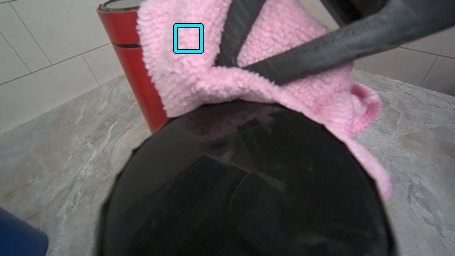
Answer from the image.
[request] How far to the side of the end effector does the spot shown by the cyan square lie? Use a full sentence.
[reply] Lining my fingers up with the spot shown by the cyan square takes a sideways move of 0.019 metres to the left.
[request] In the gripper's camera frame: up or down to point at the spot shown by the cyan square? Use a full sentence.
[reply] Pointing the TCP at the spot shown by the cyan square means moving it in the image up.
